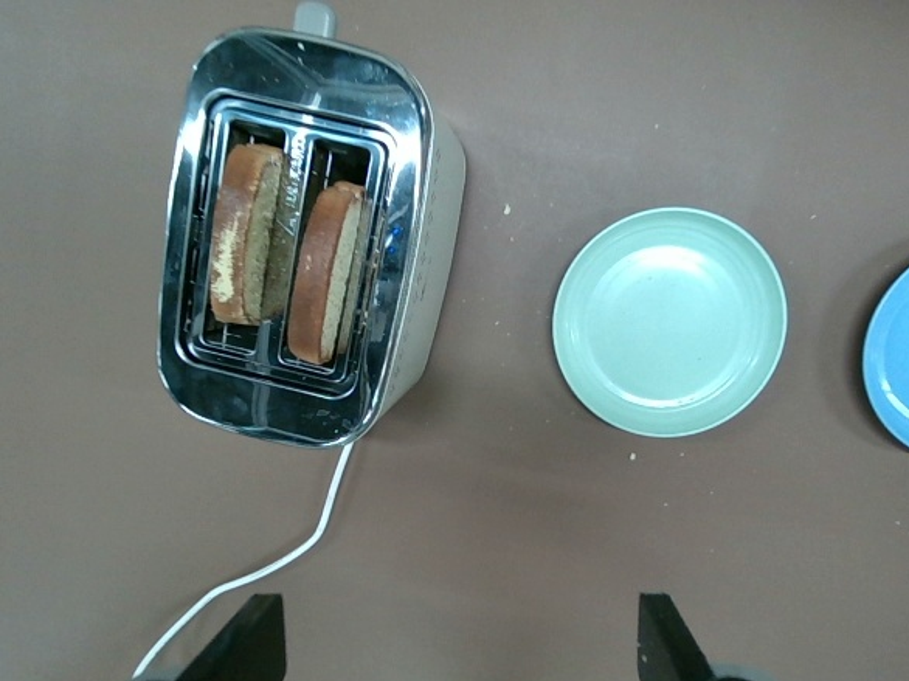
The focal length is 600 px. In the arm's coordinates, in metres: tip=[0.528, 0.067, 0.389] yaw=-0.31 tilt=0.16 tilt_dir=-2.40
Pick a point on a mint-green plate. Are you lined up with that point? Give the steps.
Mint-green plate: pixel (670, 321)
Going straight down, the gripper lands at: (524, 350)
Error right in the image ≈ 0.130 m
Error up in the image ≈ 0.026 m
Image right, in the arm's axes = (cos(yaw), sin(yaw)) = (cos(-0.31), sin(-0.31)) = (0.952, -0.305)
Image up, in the arm's axes = (-sin(yaw), cos(yaw)) = (0.305, 0.952)
Move = error right · image right + error up · image up = 0.130 · (0.952, -0.305) + 0.026 · (0.305, 0.952) = (0.132, -0.015) m
Target = tip + move = (0.528, 0.067) + (0.132, -0.015) = (0.660, 0.052) m
Distance to move = √(0.132² + (-0.015)²) = 0.133 m
Lined up (within 0.02 m)? 0.133 ≥ 0.02, so no
